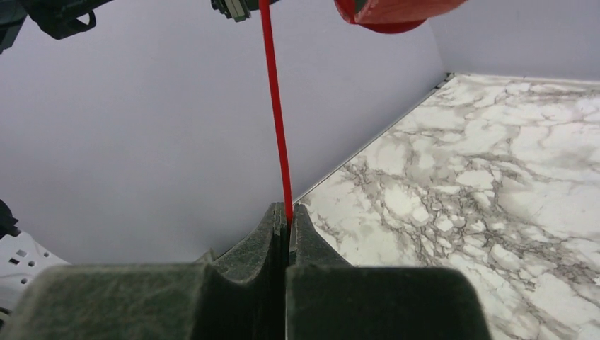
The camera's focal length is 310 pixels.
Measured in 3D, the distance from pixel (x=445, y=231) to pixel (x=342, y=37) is 456 mm.
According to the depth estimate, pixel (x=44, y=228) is 582 mm from the camera.
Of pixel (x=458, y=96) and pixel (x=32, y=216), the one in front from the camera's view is pixel (x=32, y=216).
